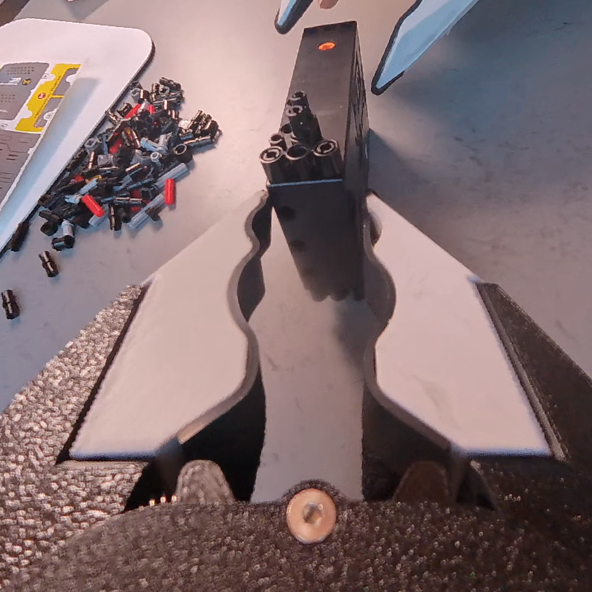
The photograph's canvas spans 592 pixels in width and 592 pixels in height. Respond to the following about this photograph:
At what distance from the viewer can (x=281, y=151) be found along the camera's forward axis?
0.119 m

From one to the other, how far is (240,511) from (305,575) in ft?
0.034

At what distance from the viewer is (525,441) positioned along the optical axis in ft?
0.216

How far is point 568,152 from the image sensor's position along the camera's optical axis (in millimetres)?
184

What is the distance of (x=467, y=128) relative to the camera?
20.3 cm

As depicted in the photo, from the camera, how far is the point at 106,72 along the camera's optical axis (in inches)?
11.28

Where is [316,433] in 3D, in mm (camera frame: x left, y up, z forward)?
(-9, -50, 171)

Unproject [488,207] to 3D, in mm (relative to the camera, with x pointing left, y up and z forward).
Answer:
(-88, 41, 185)

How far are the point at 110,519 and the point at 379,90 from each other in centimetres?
17.8

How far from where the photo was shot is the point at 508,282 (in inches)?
6.73

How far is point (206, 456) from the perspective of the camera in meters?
0.071

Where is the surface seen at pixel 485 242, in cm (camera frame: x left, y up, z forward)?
(-8.3, 2.5, 17.9)

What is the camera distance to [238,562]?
5.3 cm

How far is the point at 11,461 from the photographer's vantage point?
0.068 m
